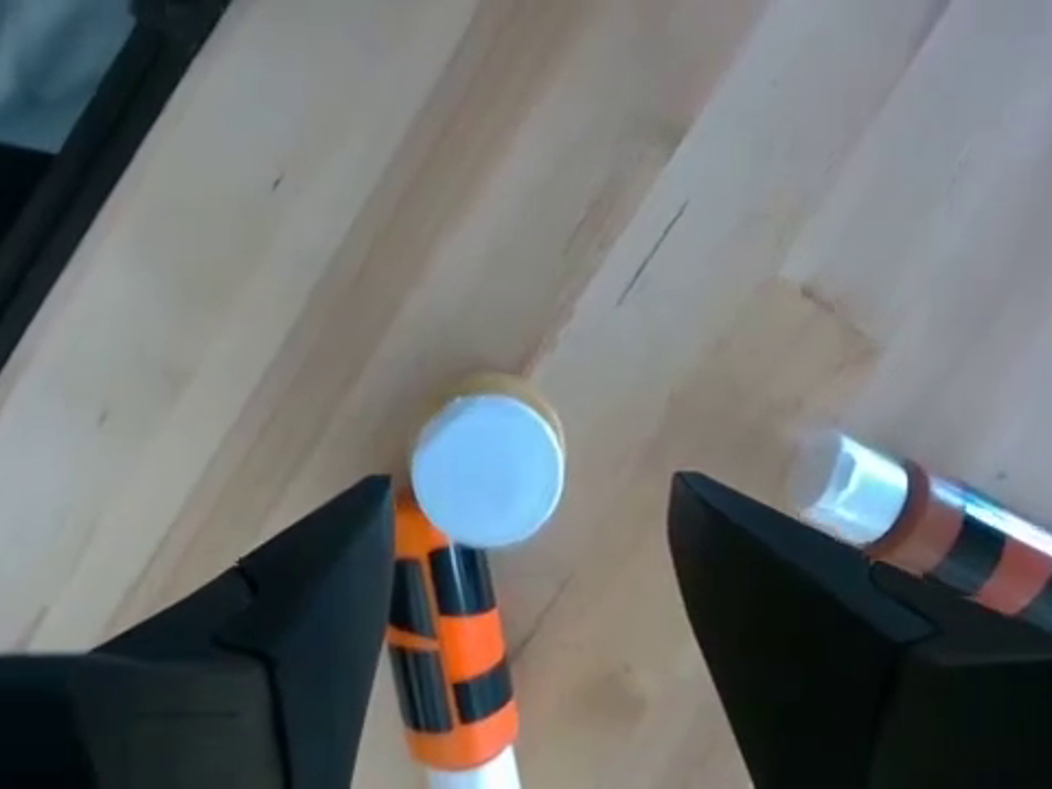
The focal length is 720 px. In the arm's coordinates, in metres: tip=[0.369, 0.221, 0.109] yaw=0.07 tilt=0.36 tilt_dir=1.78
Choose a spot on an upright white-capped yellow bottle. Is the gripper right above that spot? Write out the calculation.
Upright white-capped yellow bottle: pixel (485, 465)
Going straight down, the gripper lands at: (545, 494)
Offset right in the image: about -0.011 m
Offset up in the image: about 0.006 m
Image right, in the arm's axes = (cos(yaw), sin(yaw)) = (cos(0.07), sin(0.07)) = (0.998, 0.070)
Image up, in the arm's axes = (-sin(yaw), cos(yaw)) = (-0.070, 0.998)
Move = offset right * image right + offset up * image up = -0.011 * (0.998, 0.070) + 0.006 * (-0.070, 0.998) = (-0.011, 0.005) m
Goal = tip + move = (0.369, 0.221) + (-0.011, 0.005) = (0.358, 0.226) m
Length of the move = sqrt((-0.011)^2 + 0.005^2) = 0.012 m
Lined up (within 0.02 m)? 0.012 < 0.02, so yes
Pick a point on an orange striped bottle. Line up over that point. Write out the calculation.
Orange striped bottle: pixel (448, 660)
Going straight down, the gripper lands at: (545, 494)
Offset right in the image: about -0.024 m
Offset up in the image: about -0.054 m
Image right, in the arm's axes = (cos(yaw), sin(yaw)) = (cos(0.07), sin(0.07)) = (0.998, 0.070)
Image up, in the arm's axes = (-sin(yaw), cos(yaw)) = (-0.070, 0.998)
Move = offset right * image right + offset up * image up = -0.024 * (0.998, 0.070) + (-0.054) * (-0.070, 0.998) = (-0.020, -0.056) m
Goal = tip + move = (0.369, 0.221) + (-0.020, -0.056) = (0.349, 0.165) m
Length of the move = sqrt((-0.020)^2 + (-0.056)^2) = 0.059 m
Lined up before the move (within 0.02 m)? 0.059 >= 0.02, so no
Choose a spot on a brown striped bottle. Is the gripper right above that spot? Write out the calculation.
Brown striped bottle: pixel (954, 540)
Going straight down, the gripper lands at: (545, 494)
Offset right in the image: about 0.115 m
Offset up in the image: about -0.023 m
Image right, in the arm's axes = (cos(yaw), sin(yaw)) = (cos(0.07), sin(0.07)) = (0.998, 0.070)
Image up, in the arm's axes = (-sin(yaw), cos(yaw)) = (-0.070, 0.998)
Move = offset right * image right + offset up * image up = 0.115 * (0.998, 0.070) + (-0.023) * (-0.070, 0.998) = (0.116, -0.015) m
Goal = tip + move = (0.369, 0.221) + (0.116, -0.015) = (0.485, 0.206) m
Length of the move = sqrt(0.116^2 + (-0.015)^2) = 0.117 m
Lined up (within 0.02 m)? 0.117 >= 0.02, so no
